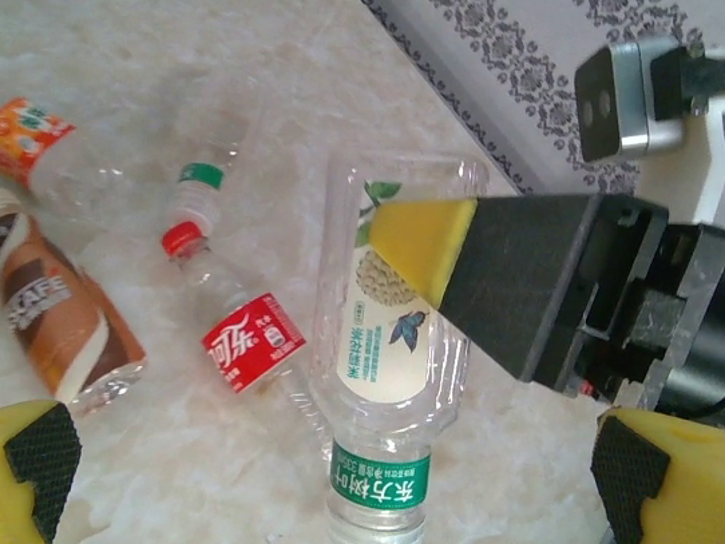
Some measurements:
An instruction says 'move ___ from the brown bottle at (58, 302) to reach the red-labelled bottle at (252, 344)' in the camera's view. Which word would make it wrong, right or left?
left
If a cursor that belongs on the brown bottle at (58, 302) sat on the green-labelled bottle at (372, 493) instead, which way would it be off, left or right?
right
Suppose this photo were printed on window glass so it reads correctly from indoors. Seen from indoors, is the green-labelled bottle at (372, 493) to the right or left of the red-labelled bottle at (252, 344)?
right
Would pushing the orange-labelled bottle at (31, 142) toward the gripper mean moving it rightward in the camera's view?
yes
